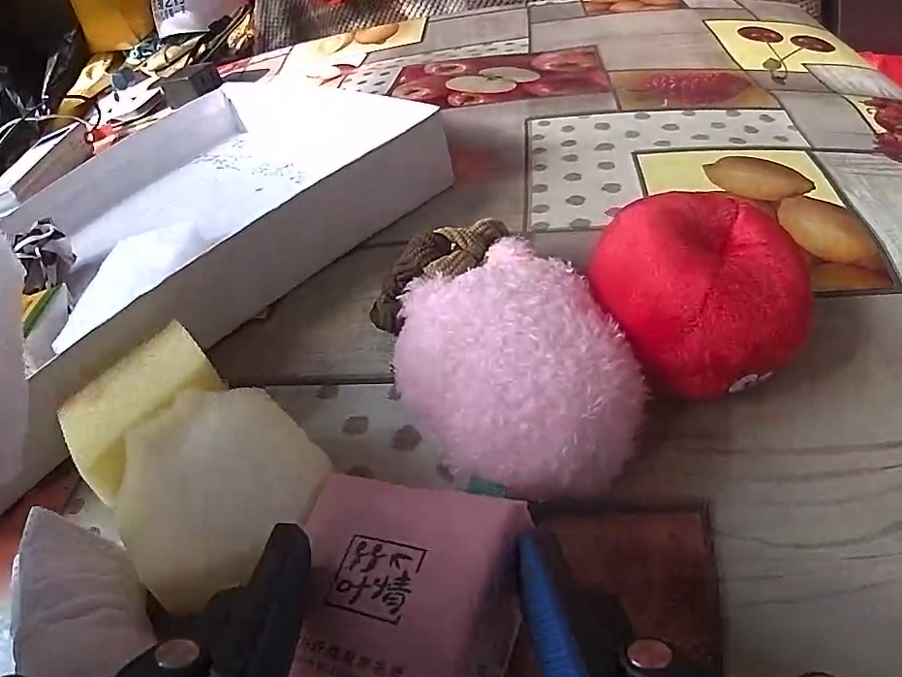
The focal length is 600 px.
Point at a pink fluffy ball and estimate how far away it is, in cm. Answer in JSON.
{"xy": [518, 374], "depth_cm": 13.8}
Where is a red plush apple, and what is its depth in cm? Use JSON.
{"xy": [702, 292], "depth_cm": 13.5}
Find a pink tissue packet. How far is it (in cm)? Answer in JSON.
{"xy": [397, 641], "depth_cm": 10.2}
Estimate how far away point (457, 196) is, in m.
0.283
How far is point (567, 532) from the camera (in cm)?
14.8
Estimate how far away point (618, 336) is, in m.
0.143
